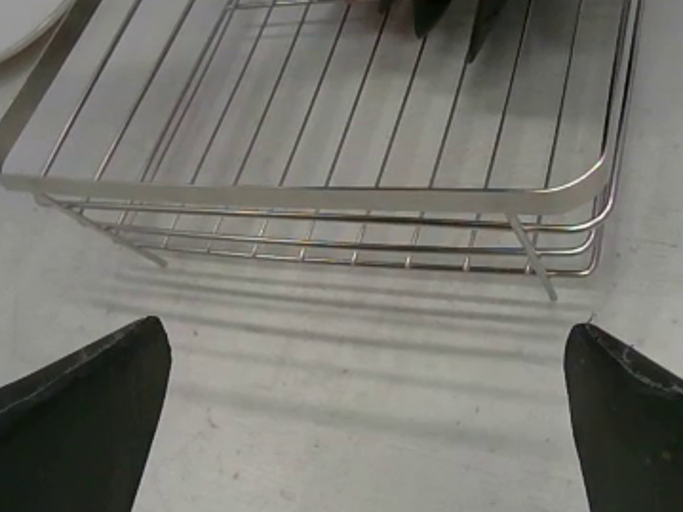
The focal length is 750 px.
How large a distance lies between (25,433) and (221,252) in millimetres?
346

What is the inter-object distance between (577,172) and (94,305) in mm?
292

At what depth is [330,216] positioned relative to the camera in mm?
406

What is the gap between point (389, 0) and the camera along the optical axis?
0.445 meters

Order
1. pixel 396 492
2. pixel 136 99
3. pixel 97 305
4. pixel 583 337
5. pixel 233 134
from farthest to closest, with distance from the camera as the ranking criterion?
pixel 136 99
pixel 233 134
pixel 97 305
pixel 396 492
pixel 583 337

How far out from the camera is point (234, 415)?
1.252 feet

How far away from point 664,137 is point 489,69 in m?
0.114

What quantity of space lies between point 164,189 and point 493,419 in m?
0.176

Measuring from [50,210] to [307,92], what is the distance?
0.645ft

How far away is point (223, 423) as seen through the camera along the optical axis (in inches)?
15.04

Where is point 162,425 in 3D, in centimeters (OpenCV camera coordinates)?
(-9.3, 8.8, 39.6)

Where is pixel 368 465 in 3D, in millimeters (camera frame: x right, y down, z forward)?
(13, 96, 340)

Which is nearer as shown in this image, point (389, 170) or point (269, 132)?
point (389, 170)

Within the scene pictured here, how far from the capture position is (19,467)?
0.095m

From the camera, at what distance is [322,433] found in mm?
358

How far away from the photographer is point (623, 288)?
1.102 feet

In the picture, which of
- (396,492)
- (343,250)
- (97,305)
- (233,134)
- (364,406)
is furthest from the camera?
(233,134)

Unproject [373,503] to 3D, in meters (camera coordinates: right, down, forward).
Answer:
(0.015, 0.110, 0.330)

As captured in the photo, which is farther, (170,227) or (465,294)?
(170,227)

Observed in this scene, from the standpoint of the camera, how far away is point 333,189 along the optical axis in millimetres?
285

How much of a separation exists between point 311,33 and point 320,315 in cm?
22.3

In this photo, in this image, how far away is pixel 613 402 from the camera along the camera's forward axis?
116 millimetres

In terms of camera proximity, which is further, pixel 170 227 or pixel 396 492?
pixel 170 227
